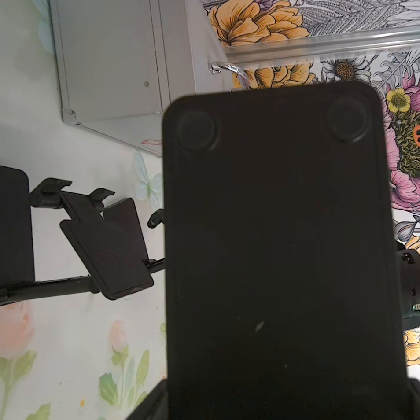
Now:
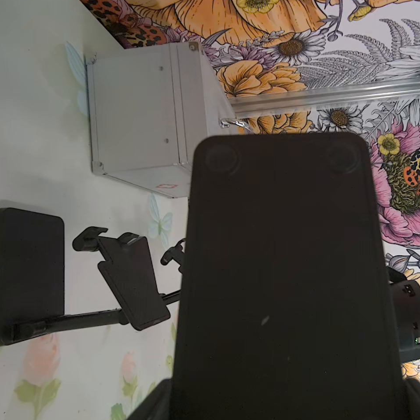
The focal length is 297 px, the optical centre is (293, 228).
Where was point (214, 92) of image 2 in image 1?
[202, 29]
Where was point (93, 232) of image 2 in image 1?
[54, 185]
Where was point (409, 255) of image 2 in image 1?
[416, 221]
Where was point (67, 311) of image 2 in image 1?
[37, 277]
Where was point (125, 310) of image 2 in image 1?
[95, 276]
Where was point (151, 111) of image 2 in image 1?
[127, 48]
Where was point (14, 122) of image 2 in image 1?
out of view
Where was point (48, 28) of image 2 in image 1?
out of view
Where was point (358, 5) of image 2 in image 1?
out of view
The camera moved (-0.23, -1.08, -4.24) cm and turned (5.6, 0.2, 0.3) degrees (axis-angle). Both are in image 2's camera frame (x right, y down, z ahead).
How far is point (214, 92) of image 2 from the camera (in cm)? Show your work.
Match in image 1: (202, 29)
Lens distortion: small, but non-square pixels can throw off triangulation
Depth by eye ≈ 46.2 cm
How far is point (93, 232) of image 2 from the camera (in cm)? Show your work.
Match in image 1: (54, 185)
Lens distortion: small
Without the rotation = (54, 185) rotated by (-5.6, -0.2, -0.3) degrees = (54, 215)
Parallax in x = 54 − 93 = -39 px
Pixels from centre = 54 − 293 = -239 px
Depth = (focal length × move right − pixels from centre × move ahead) ÷ parallax = (297 × (-0.23) − (-239) × (-4.24)) ÷ (-39) = (-68.31 − 1013.36) ÷ (-39) = -1081.67 ÷ (-39) = 27.7 cm
